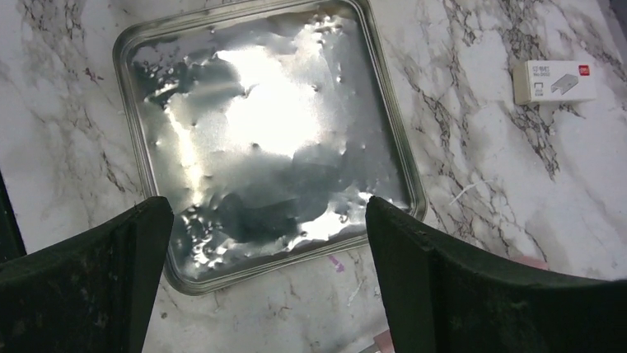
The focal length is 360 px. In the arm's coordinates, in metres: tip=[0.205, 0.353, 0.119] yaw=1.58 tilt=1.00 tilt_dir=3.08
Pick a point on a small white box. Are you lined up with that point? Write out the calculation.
Small white box: at (548, 80)
Spot straight below the gripper: (256, 204)
Error right in the image: about 0.216 m
Error up in the image: about 0.090 m
Image right, in the arm's axes = (cos(yaw), sin(yaw)) = (cos(1.58), sin(1.58)) = (-0.009, 1.000)
Image up, in the arm's axes = (-sin(yaw), cos(yaw)) = (-1.000, -0.009)
Move = error right * image right + error up * image up = 0.216 * (-0.009, 1.000) + 0.090 * (-1.000, -0.009) = (-0.092, 0.215) m
Goal = tip + move = (0.205, 0.353) + (-0.092, 0.215) = (0.113, 0.568) m
Length of the move = sqrt((-0.092)^2 + 0.215^2) = 0.234 m
Lined up (within 0.02 m)? 0.234 >= 0.02, so no
